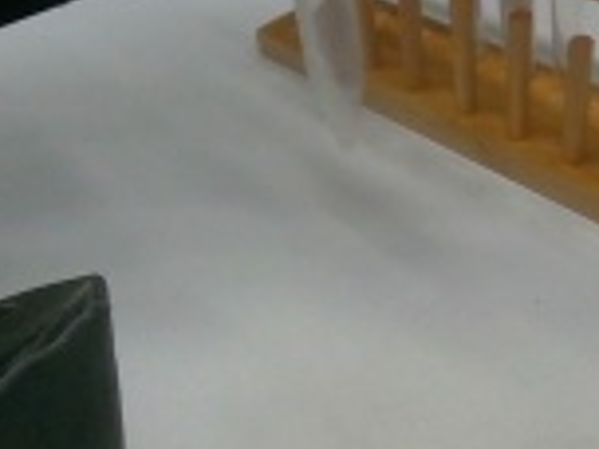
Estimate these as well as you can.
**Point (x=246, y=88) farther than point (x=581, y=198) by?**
11.3 cm

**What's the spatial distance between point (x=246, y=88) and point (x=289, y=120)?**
4.0 cm

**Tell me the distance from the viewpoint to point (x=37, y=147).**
43.4 cm

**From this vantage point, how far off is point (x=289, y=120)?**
42.4 cm

